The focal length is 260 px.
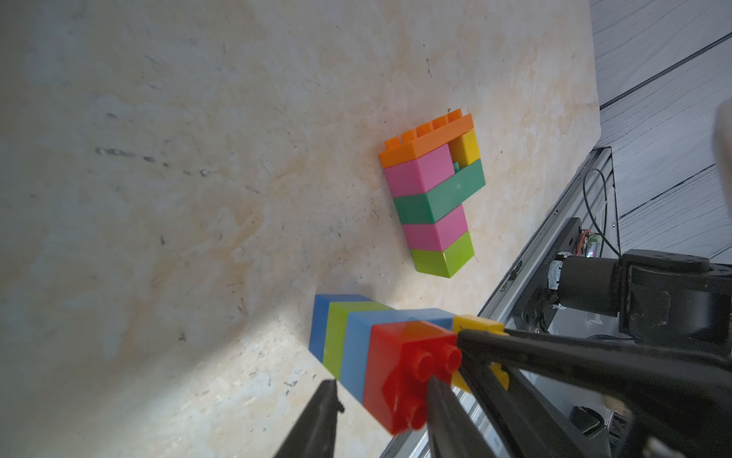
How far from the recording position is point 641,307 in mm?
240

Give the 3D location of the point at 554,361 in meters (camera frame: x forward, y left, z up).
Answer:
(0.087, -0.061, -0.038)

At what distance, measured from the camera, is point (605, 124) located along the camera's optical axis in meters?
0.456

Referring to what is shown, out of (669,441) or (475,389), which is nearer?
(669,441)

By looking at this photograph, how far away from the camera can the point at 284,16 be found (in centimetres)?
12.4

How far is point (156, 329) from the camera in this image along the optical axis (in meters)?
0.104

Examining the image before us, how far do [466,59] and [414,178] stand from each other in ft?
0.432

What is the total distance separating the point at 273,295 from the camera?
0.131m

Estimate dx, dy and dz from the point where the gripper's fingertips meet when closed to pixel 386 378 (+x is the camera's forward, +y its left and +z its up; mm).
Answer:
(-6, -4, 6)

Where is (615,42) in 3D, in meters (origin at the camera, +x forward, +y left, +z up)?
(0.404, -0.379, 0.297)

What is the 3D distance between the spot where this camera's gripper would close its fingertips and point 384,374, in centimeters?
1.0

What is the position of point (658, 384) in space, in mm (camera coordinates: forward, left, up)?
(65, -72, -33)

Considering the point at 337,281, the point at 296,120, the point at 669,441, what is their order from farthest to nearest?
the point at 337,281
the point at 296,120
the point at 669,441

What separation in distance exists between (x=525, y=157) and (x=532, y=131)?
0.103ft

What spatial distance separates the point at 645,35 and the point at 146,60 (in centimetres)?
61.3

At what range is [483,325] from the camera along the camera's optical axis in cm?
12.0

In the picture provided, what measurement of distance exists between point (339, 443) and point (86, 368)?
13.2cm

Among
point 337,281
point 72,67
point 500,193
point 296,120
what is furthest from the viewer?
point 500,193

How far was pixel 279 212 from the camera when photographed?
130 mm

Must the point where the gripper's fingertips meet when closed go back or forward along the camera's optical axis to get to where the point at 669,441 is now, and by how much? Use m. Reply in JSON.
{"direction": "back", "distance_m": 0.034}

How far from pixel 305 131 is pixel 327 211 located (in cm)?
4.1

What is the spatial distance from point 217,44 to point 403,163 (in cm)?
10.0

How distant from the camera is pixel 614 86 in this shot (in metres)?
0.428

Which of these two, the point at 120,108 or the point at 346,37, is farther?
the point at 346,37

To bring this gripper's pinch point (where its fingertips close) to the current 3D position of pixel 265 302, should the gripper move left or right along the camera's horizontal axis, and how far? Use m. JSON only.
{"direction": "left", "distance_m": 0.055}

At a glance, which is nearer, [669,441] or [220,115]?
[669,441]

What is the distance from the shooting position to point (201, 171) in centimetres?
10.9
